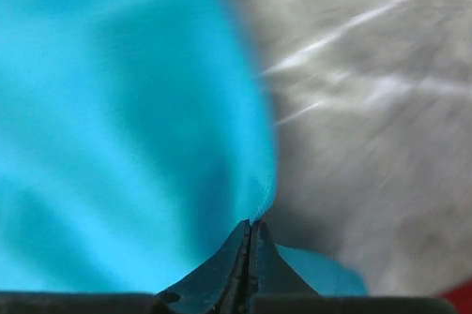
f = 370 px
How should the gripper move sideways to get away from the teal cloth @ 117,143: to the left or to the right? right
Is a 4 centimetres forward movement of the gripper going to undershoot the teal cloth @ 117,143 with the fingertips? no
